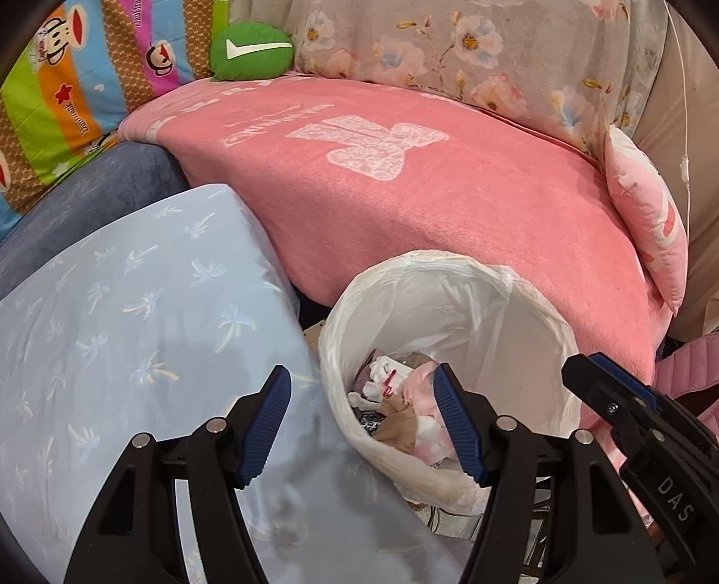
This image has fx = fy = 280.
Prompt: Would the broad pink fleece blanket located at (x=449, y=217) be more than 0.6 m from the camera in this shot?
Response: no

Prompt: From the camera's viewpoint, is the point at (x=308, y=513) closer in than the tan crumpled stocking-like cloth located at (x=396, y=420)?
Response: yes

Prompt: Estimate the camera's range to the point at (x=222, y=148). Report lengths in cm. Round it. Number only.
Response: 40

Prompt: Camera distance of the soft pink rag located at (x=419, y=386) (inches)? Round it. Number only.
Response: 15

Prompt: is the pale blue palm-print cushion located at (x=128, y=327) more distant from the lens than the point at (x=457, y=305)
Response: no

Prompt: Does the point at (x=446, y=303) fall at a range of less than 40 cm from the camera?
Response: yes

